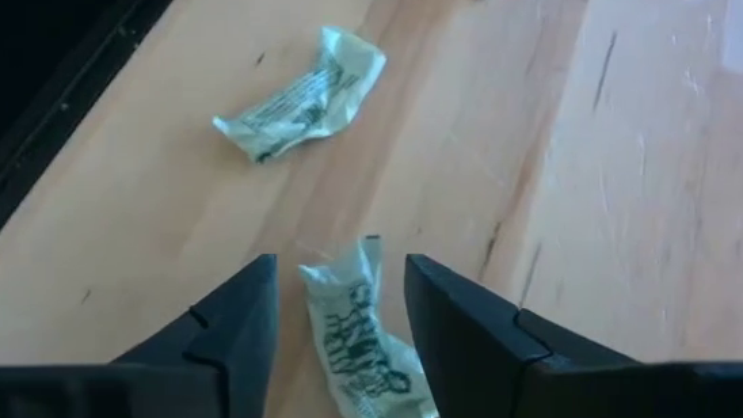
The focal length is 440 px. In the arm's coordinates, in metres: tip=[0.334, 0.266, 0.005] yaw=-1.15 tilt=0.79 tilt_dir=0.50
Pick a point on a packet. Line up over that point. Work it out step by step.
Packet: at (353, 316)
Going straight down, the gripper lands at: (352, 280)
Offset right in the image ≈ -0.001 m
Offset up in the image ≈ -0.009 m
Image right, in the arm's axes = (cos(yaw), sin(yaw)) = (cos(-1.15), sin(-1.15)) = (0.408, -0.913)
Image up, in the arm's axes = (-sin(yaw), cos(yaw)) = (0.913, 0.408)
Move = offset right · image right + offset up · image up = -0.001 · (0.408, -0.913) + (-0.009) · (0.913, 0.408) = (-0.009, -0.003) m
New position = tip + move = (0.334, 0.266) + (-0.009, -0.003) = (0.325, 0.263) m
Length of the move = √((-0.009)² + (-0.003)²) = 0.009 m
Lined up before moving (within 0.02 m)? 0.009 < 0.02, so yes
